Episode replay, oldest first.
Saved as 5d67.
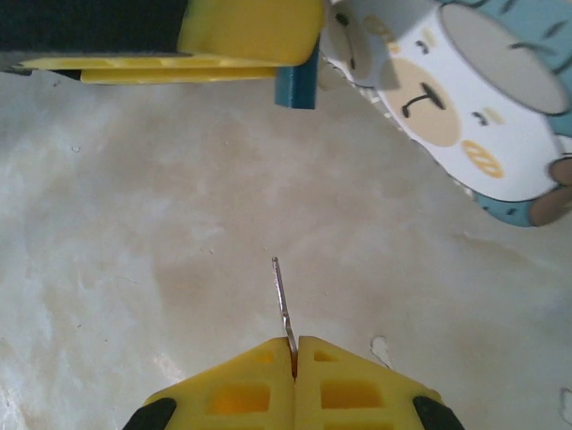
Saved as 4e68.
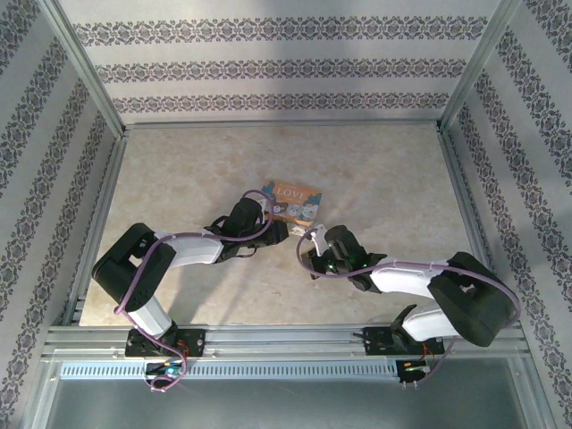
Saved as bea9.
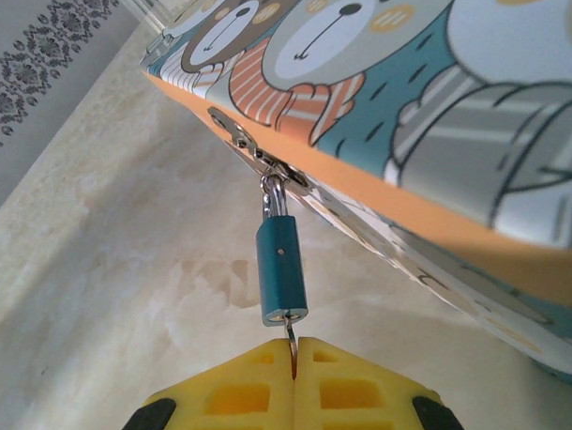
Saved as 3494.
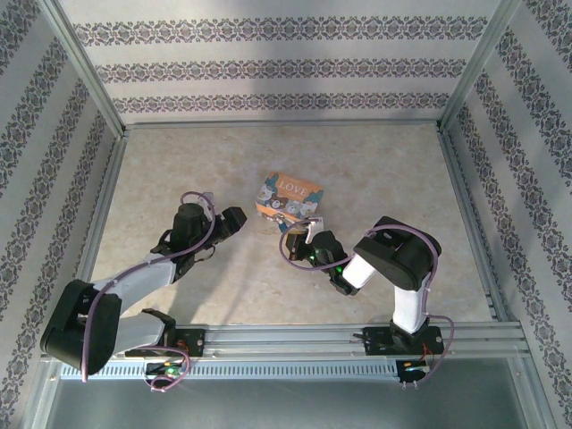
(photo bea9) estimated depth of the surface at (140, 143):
314 mm
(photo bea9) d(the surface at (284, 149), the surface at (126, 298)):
165 mm
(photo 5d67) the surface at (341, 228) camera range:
133 mm
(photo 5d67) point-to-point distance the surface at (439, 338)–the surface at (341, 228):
48 mm
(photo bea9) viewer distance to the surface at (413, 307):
108 mm
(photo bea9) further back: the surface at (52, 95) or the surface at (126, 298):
the surface at (52, 95)
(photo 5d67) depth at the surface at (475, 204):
121 mm
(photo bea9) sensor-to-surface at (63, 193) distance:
365 mm
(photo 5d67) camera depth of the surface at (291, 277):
133 mm
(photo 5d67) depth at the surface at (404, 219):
127 mm
